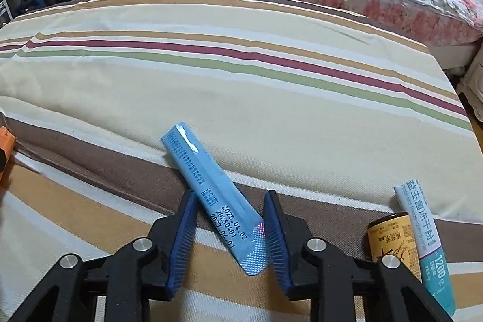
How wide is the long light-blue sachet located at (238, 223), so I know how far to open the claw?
2 centimetres
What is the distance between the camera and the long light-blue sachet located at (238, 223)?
11 centimetres
